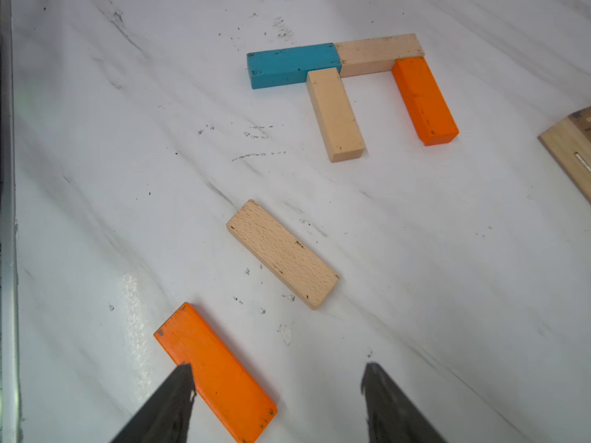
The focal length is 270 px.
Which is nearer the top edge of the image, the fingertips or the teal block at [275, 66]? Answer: the teal block at [275, 66]
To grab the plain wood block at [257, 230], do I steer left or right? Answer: left
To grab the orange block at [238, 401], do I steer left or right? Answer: left
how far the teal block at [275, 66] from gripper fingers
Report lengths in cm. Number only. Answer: 25.6
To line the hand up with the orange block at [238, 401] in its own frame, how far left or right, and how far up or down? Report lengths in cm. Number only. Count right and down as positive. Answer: [-2.4, 7.6]
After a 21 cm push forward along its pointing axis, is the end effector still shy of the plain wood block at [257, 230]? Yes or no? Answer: no
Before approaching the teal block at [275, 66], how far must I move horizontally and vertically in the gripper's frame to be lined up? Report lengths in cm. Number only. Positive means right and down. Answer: [-0.3, -10.3]
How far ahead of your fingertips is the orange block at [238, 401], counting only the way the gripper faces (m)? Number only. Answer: 0.042
